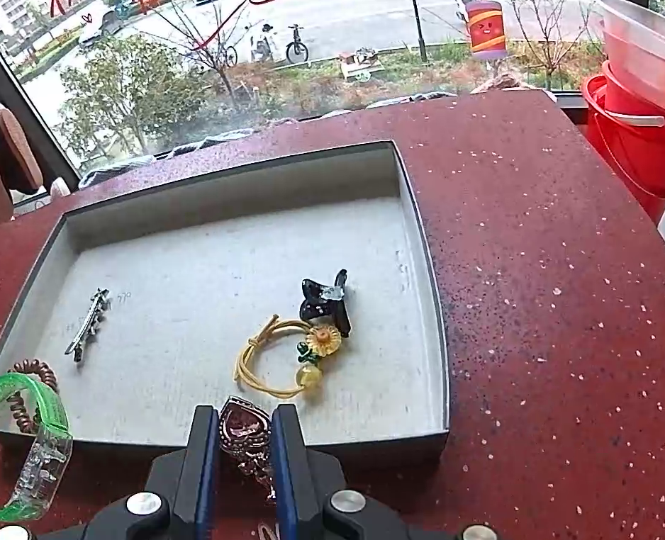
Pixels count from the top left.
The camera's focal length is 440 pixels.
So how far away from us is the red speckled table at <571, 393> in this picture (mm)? 200 millimeters
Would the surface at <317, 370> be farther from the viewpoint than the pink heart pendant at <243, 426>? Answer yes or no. yes
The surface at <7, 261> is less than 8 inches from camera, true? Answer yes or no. no
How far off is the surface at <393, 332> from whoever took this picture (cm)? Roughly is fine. 24 centimeters
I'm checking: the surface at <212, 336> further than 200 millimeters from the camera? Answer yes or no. yes
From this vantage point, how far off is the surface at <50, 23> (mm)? 831 millimeters
